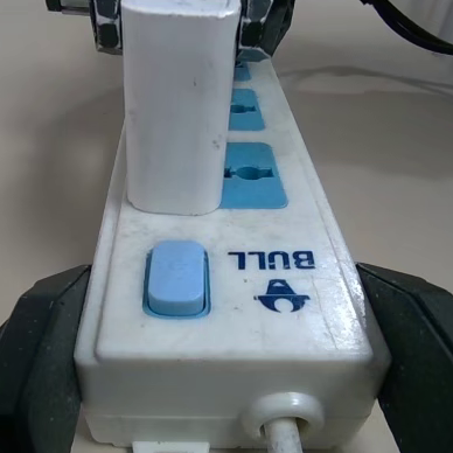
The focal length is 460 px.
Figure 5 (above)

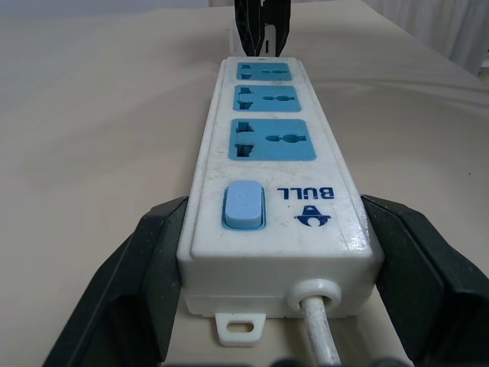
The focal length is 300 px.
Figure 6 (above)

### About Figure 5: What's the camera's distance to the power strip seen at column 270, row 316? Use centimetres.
About 8.6 centimetres

